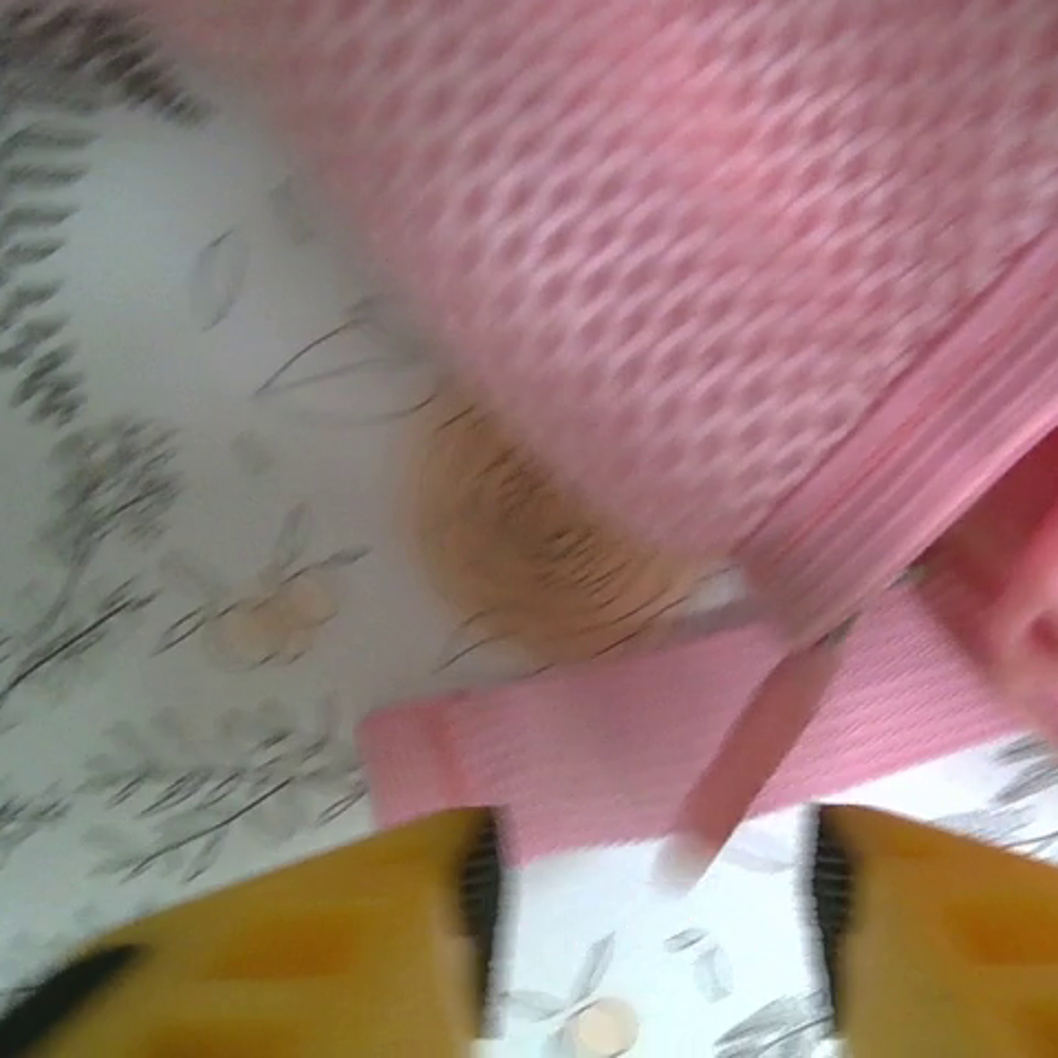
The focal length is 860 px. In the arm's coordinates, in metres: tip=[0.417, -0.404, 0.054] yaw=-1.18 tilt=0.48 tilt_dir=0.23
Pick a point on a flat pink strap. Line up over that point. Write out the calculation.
Flat pink strap: pixel (591, 763)
Going straight down, the gripper lands at: (639, 771)
Offset right in the picture: about -0.007 m
Offset up in the picture: about 0.002 m
Picture right, in the arm's axes = (cos(yaw), sin(yaw)) = (cos(-1.18), sin(-1.18)) = (0.381, -0.925)
Picture up, in the arm's axes = (-sin(yaw), cos(yaw)) = (0.925, 0.381)
Move = offset right * picture right + offset up * picture up = -0.007 * (0.381, -0.925) + 0.002 * (0.925, 0.381) = (-0.001, 0.007) m
Goal = tip + move = (0.417, -0.404) + (-0.001, 0.007) = (0.416, -0.397) m
Length of the move = sqrt((-0.001)^2 + 0.007^2) = 0.007 m
Lined up to begin with (within 0.02 m)? 0.007 < 0.02, so yes
